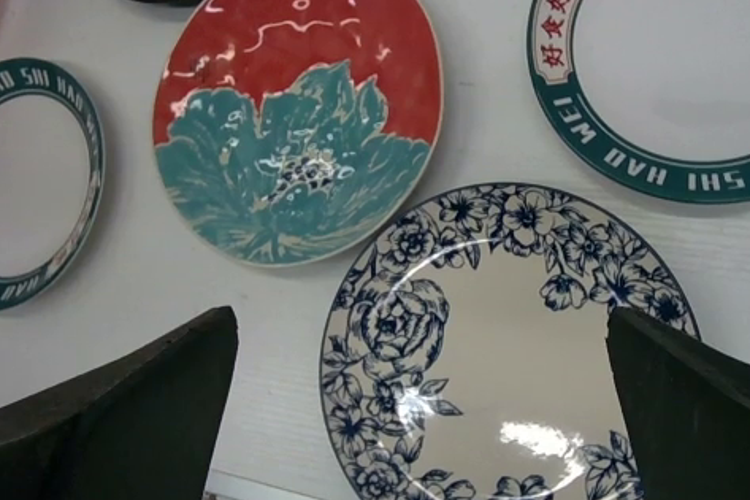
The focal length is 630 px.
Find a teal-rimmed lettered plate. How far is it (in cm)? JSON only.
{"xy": [8, 175], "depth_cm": 49.5}
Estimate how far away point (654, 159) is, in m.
0.36
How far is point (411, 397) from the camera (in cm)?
37.6
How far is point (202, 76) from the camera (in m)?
0.44
